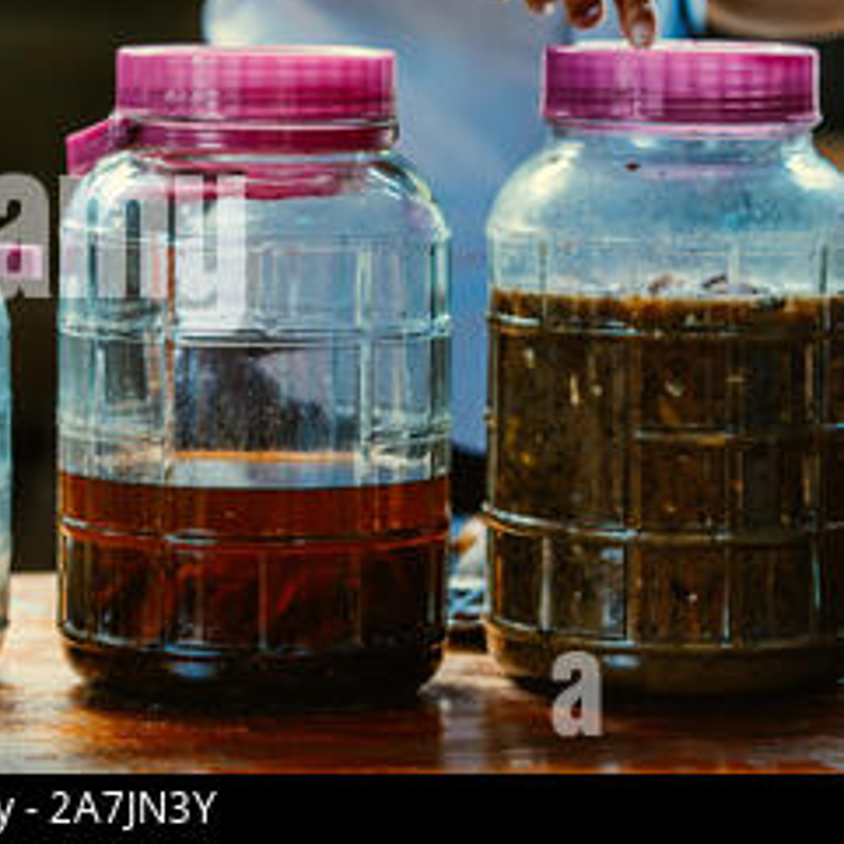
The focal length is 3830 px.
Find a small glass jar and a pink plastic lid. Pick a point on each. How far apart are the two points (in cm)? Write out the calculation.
Small glass jar: at (250, 383), depth ≈ 163.4 cm
Pink plastic lid: at (246, 99), depth ≈ 163.3 cm
Difference in the image plane ≈ 12.1 cm
Depth difference = 163.4 − 163.3 = 0.1 cm
Distance = √(difference in the image plane² + depth difference²) = √(12.1² + 0.1²) = 12.1 cm
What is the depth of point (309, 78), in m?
1.634
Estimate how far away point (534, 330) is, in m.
1.669
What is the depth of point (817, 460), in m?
1.670
